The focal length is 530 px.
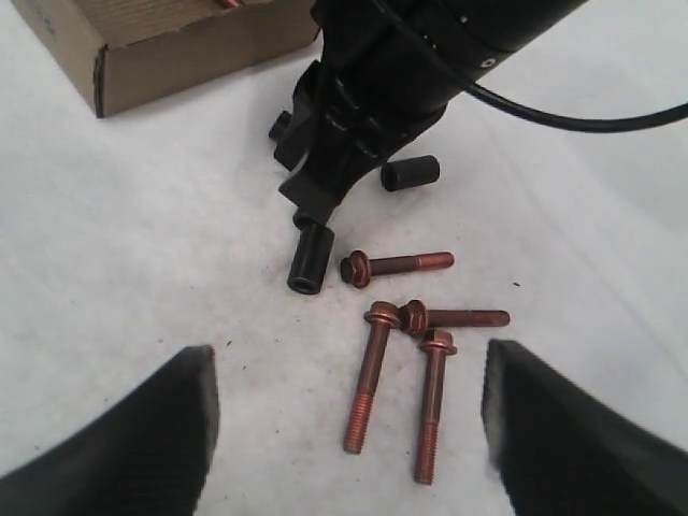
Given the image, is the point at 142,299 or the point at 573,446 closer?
the point at 573,446

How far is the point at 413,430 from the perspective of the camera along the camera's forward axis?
0.873ft

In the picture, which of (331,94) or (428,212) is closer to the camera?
(331,94)

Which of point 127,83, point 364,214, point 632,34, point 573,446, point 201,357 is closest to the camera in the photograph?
point 573,446

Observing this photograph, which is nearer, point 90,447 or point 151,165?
point 90,447

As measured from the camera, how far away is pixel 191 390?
9.5 centimetres

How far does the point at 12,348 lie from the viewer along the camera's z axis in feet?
0.696

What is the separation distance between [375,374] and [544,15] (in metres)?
0.173

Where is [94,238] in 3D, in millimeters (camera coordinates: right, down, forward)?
(-113, 1, 241)

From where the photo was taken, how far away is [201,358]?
106mm

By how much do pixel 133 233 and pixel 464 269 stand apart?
18.6cm

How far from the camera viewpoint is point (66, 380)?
0.706 feet

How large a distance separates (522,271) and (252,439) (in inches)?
7.75

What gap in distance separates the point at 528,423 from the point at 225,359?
177mm

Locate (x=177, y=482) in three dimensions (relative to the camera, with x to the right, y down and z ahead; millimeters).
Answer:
(-28, 41, 88)

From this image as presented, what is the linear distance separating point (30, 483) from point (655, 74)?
22.25 inches

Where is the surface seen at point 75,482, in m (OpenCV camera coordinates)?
(-0.034, 0.032, 0.068)

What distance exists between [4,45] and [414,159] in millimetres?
221

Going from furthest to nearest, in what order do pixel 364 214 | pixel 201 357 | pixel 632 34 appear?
pixel 632 34 > pixel 364 214 > pixel 201 357

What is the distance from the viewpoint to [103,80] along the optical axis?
0.241 metres

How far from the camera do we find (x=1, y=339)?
0.212m

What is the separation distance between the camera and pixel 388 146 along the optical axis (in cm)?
22.1

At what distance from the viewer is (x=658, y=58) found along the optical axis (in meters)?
0.508
